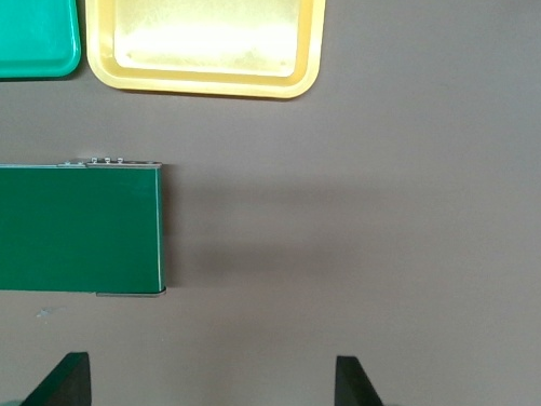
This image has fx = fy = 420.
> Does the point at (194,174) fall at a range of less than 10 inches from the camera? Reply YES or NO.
NO
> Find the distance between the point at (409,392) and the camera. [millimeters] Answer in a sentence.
The distance from the camera to the point at (409,392) is 622 millimeters.
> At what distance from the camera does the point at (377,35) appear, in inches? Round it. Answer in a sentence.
The point at (377,35) has a depth from the camera of 20 inches.
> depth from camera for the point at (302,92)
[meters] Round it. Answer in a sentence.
The point at (302,92) is at a depth of 0.49 meters.
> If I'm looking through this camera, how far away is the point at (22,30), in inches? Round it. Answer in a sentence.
From the viewpoint of this photo, the point at (22,30) is 19 inches away.
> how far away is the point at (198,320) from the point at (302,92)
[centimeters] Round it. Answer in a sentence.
The direct distance between the point at (302,92) and the point at (198,320) works out to 33 centimeters.
